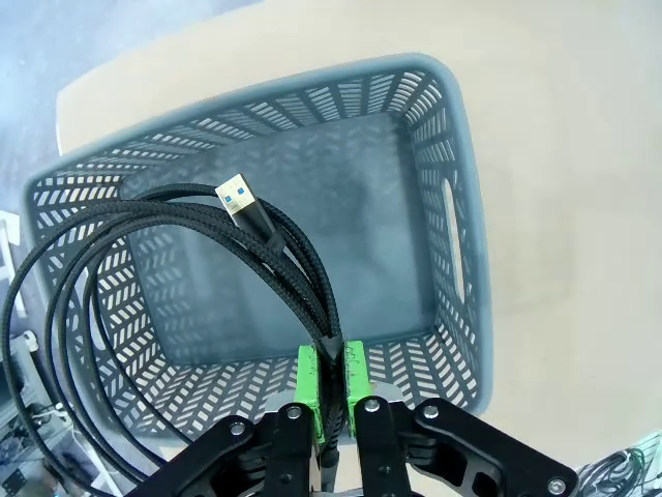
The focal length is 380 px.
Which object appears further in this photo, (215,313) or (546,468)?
(215,313)

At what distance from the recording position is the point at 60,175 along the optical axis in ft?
0.820

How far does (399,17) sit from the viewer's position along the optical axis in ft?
0.962

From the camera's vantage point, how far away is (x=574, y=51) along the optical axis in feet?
0.910

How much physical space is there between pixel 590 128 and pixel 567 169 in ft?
0.176

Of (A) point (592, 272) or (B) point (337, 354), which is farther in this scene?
(A) point (592, 272)

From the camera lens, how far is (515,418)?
1.170 ft

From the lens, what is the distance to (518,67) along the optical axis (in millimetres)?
289

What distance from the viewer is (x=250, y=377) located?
1.108ft

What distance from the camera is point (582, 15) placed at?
10.50 inches

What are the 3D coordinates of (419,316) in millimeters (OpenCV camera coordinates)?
(90, 57, 345)

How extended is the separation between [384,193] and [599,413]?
38.7cm

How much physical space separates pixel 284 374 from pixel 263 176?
0.598 feet

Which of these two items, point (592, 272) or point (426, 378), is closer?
point (426, 378)

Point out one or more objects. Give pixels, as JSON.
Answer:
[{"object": "plug", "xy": [235, 196]}]

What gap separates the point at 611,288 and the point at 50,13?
195.1 cm

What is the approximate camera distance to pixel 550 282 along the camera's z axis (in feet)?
1.066

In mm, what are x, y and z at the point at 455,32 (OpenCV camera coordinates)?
(122, -208, 290)
